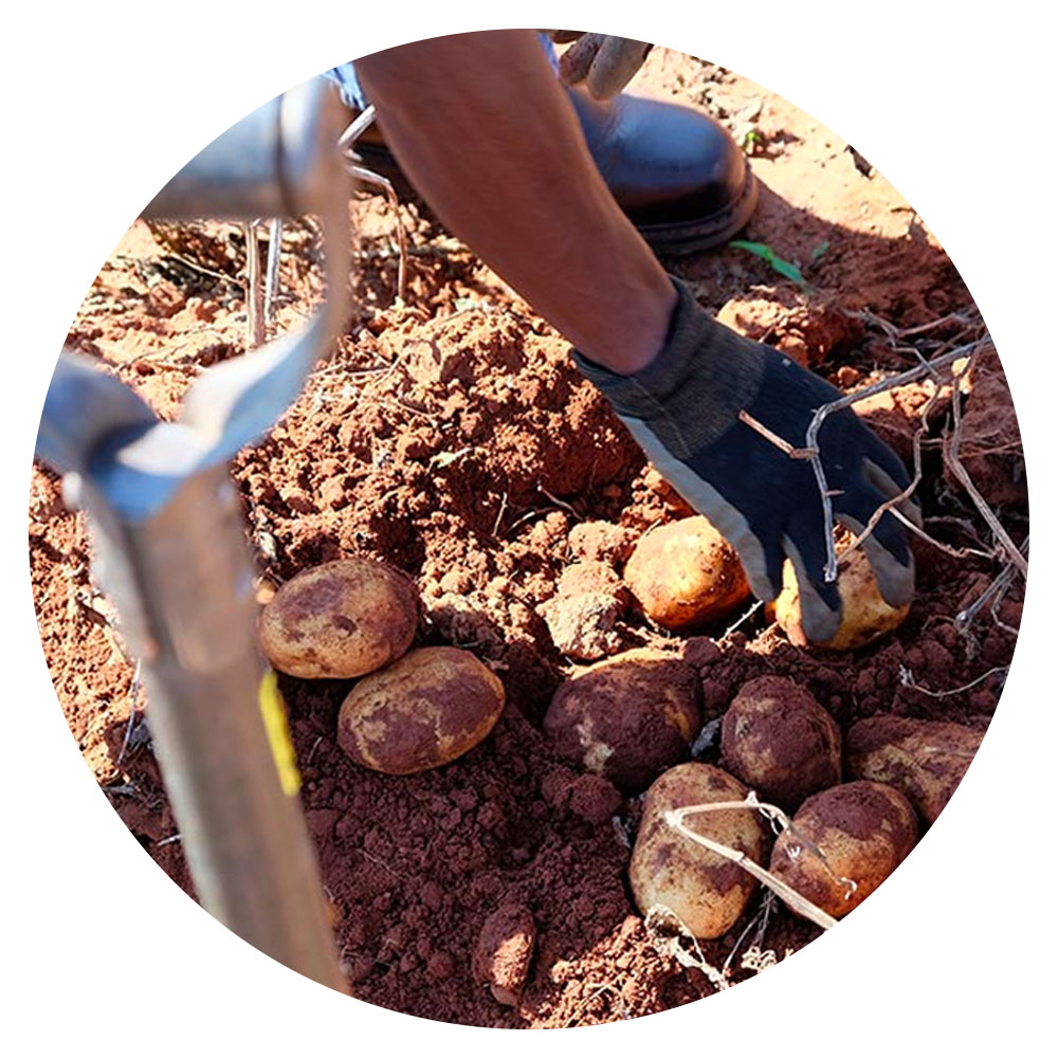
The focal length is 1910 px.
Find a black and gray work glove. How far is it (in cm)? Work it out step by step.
Position in the image: (758, 467)
Opposite edges: (659, 356), (907, 600)
Apparent size = sqrt((907 - 659)**2 + (600 - 356)**2) = 348 px
True size ~ 19.0 cm
Distance = focal length * true size / apparent size = 1910 * 19.0 / 348 = 104.3 cm
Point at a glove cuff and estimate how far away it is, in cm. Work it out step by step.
Position in the image: (686, 380)
Opposite edges: (614, 407), (762, 350)
Apparent size = sqrt((762 - 614)**2 + (407 - 350)**2) = 159 px
True size ~ 8.6 cm
Distance = focal length * true size / apparent size = 1910 * 8.6 / 159 = 103.3 cm
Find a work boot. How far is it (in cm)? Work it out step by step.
Position in the image: (648, 168)
Opposite edges: (371, 127), (755, 187)
Apparent size = sqrt((755 - 371)**2 + (187 - 127)**2) = 389 px
True size ~ 26.0 cm
Distance = focal length * true size / apparent size = 1910 * 26.0 / 389 = 127.7 cm
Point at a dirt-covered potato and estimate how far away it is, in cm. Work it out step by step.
Position in the image: (688, 860)
Opposite edges: (694, 763), (696, 936)
Apparent size = sqrt((696 - 694)**2 + (936 - 763)**2) = 173 px
True size ~ 8.5 cm
Distance = focal length * true size / apparent size = 1910 * 8.5 / 173 = 93.8 cm
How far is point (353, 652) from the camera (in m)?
0.982
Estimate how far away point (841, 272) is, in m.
1.274
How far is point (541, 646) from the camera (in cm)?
107.0
